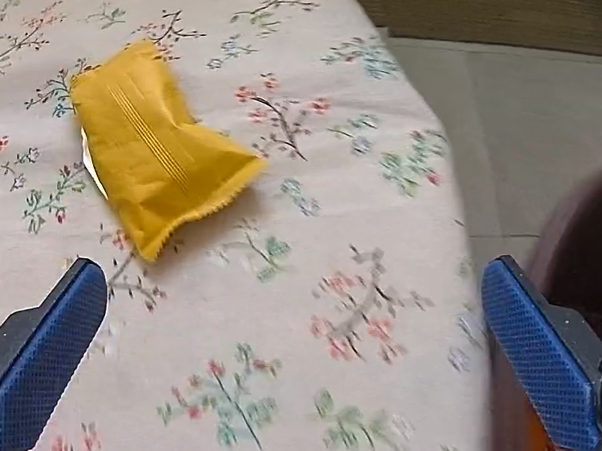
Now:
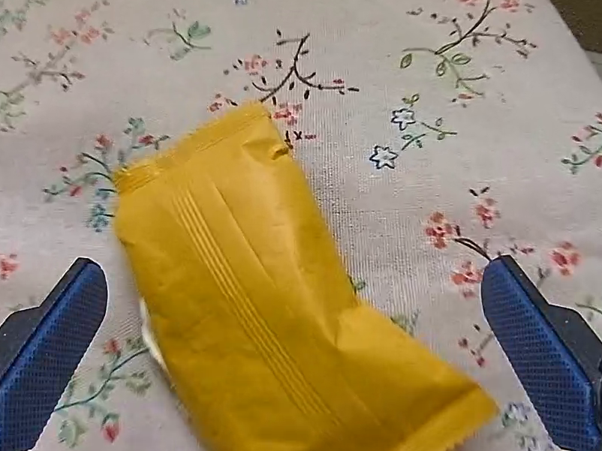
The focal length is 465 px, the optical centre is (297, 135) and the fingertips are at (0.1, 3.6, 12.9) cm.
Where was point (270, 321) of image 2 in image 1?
[146, 120]
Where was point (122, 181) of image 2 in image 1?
[74, 77]
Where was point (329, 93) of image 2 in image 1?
[189, 38]
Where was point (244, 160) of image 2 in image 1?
[138, 59]
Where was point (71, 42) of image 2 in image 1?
[39, 25]
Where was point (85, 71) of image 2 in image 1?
[49, 39]
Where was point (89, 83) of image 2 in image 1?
[52, 45]
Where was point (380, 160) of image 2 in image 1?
[213, 65]
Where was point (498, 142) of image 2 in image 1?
[282, 52]
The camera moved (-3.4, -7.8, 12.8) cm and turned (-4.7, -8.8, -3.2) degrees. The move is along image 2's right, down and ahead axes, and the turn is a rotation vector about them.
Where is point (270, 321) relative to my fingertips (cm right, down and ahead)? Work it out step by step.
Match in image 1: (146, 120)
Lens distortion: small
Without the rotation = (146, 120) rotated by (4.7, 8.8, 3.2) degrees = (223, 77)
Shift in y = 77 - 321 = -244 px
Pixels from centre = 77 - 135 = -58 px
Depth = (focal length × move down - pixels from centre × move ahead) / shift = (465 × (-7.8) - (-58) × 12.8) / (-244) = (-3627 - (-742.4)) / (-244) = -2884.6 / (-244) = 11.8 cm
Right of the camera ≈ -0.7 cm
Down from the camera ≈ 5.0 cm
From the fingertips = (right, down, depth) - fingertips = (-0.7, 5.0, 11.8) - (0.1, 3.6, 12.9) = (-0.8, 1.4, -1.1) cm
Between the fingers? maybe
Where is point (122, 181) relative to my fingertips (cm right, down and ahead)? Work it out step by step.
Match in image 1: (74, 77)
Lens distortion: too large to triangulate
Depth by eye ≈ 13.9 cm
Right of the camera ≈ -5.5 cm
Down from the camera ≈ 1.5 cm
From the fingertips = (right, down, depth) - fingertips = (-5.5, 1.5, 13.9) - (0.1, 3.6, 12.9) = (-5.6, -2.1, 1.0) cm
Between the fingers? no
